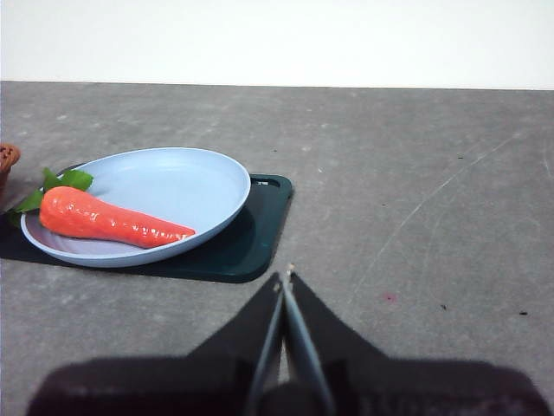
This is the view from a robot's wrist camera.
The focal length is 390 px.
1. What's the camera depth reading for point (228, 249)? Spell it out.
Three hundred twenty-nine millimetres
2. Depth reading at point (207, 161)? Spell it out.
Four hundred twenty-two millimetres
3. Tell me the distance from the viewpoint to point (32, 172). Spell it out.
Four hundred seventy-one millimetres
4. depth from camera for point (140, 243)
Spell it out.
Three hundred fifteen millimetres
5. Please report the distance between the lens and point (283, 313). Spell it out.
One hundred eleven millimetres
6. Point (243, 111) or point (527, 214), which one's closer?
Point (527, 214)
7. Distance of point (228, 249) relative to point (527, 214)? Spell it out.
Two hundred seventy-seven millimetres
